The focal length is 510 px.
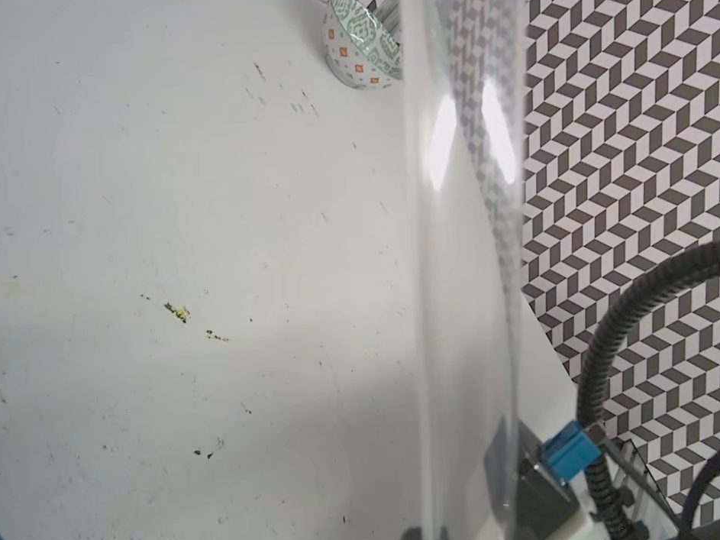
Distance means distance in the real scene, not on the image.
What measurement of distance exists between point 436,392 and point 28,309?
0.262 m

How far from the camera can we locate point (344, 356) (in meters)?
0.407

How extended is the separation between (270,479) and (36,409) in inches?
4.90

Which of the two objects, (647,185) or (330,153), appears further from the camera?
(647,185)

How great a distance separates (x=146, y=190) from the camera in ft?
1.168

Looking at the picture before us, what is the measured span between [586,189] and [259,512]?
0.578 metres

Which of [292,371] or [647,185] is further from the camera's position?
[647,185]

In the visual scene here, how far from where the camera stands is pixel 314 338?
393 mm

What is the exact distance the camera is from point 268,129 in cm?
48.2

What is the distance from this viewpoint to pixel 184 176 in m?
0.384

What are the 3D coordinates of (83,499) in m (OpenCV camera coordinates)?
(-0.120, 0.095, 0.253)

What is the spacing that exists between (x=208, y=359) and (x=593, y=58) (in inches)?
24.26

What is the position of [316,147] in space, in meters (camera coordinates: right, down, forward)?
(-0.039, -0.117, 0.523)

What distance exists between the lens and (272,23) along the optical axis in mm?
581

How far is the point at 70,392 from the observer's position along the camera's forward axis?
0.886 feet

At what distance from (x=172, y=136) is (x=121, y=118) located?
36 mm

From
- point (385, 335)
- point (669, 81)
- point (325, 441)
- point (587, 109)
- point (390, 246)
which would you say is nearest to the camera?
point (325, 441)

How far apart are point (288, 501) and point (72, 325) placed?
0.148 metres

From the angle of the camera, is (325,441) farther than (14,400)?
Yes

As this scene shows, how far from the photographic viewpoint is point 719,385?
615 mm

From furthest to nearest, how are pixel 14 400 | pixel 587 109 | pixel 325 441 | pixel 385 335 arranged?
1. pixel 587 109
2. pixel 385 335
3. pixel 325 441
4. pixel 14 400

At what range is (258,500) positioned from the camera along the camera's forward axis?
1.002 feet

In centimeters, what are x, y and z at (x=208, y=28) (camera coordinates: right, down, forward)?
(-13.6, -21.2, 49.2)
